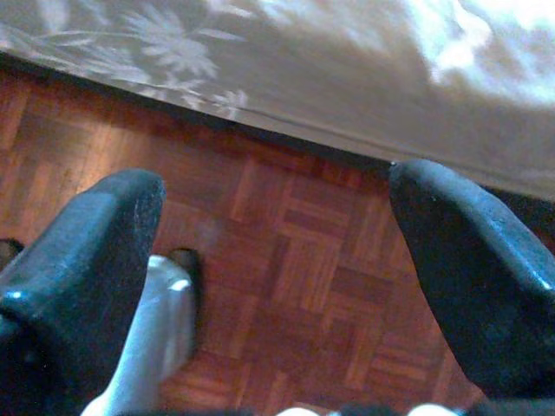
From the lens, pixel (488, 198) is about 3 in away.
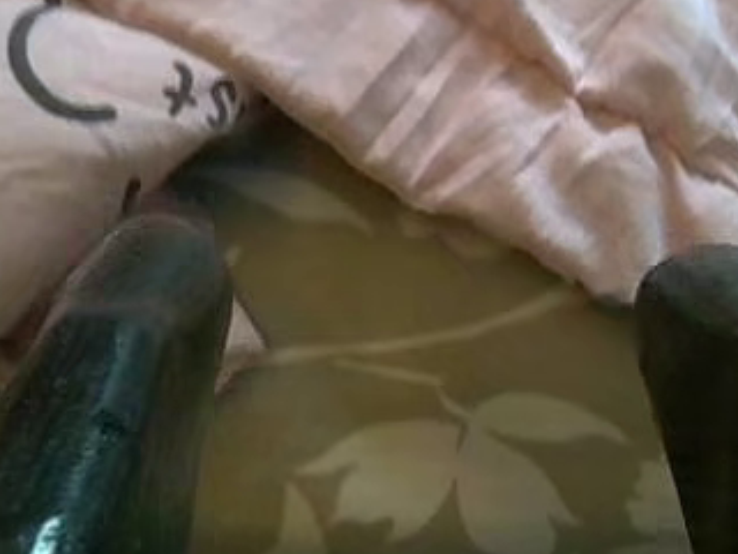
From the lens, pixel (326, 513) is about 11 in away.
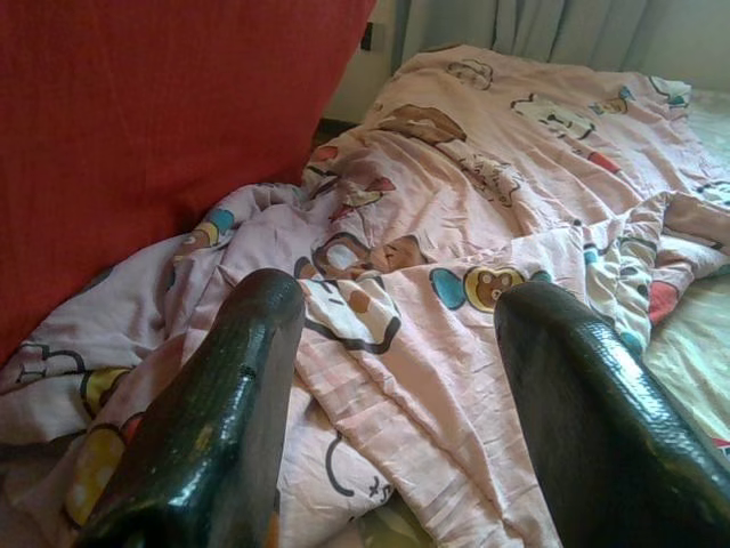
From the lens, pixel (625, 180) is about 32 in away.
